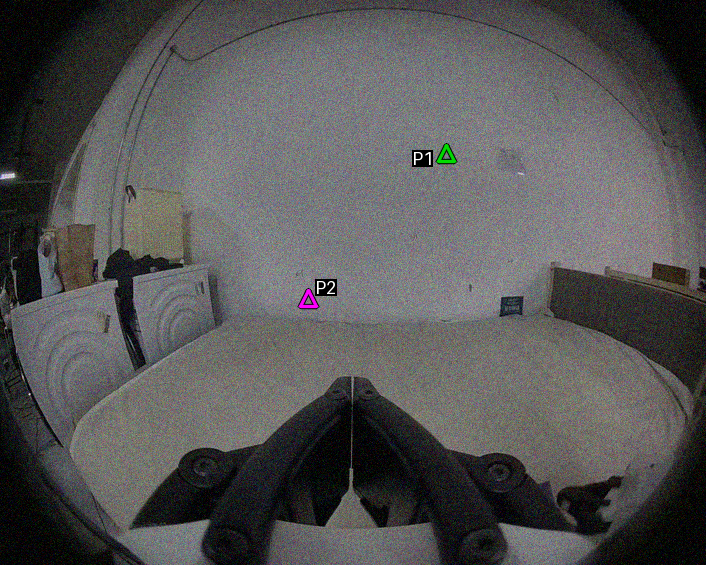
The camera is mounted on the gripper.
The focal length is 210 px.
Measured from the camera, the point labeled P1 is 100.9 cm away.
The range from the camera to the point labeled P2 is 122.1 cm.
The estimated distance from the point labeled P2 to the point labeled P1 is 115.9 cm.
